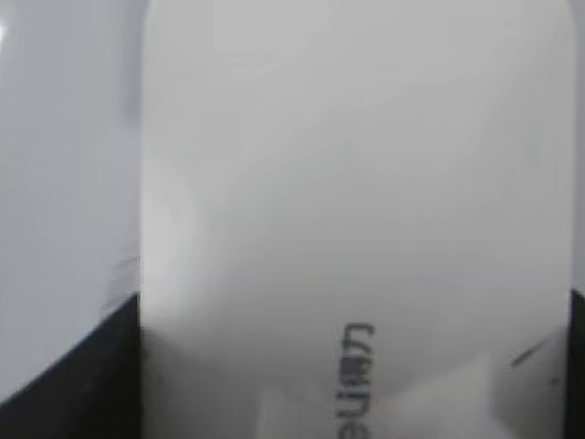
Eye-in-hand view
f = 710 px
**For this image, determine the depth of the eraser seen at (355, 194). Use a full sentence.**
Looking through the camera, the eraser seen at (355, 194) is about 3.9 in away.

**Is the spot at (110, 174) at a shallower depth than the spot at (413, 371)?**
No

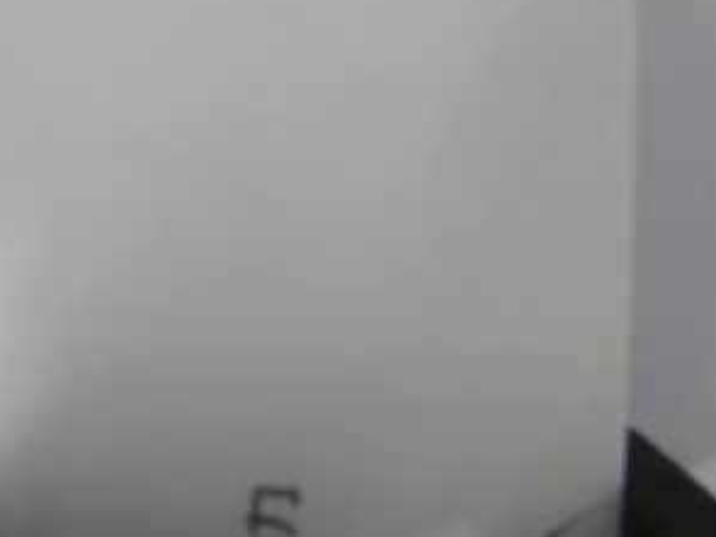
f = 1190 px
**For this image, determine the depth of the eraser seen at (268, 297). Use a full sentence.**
Looking through the camera, the eraser seen at (268, 297) is about 3.9 in away.

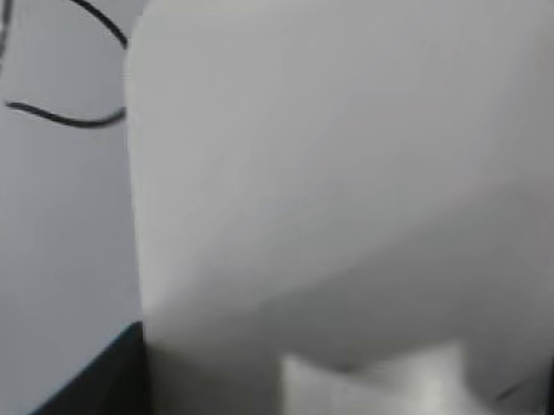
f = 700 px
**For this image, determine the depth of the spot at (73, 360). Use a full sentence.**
Looking through the camera, the spot at (73, 360) is about 9.3 in away.

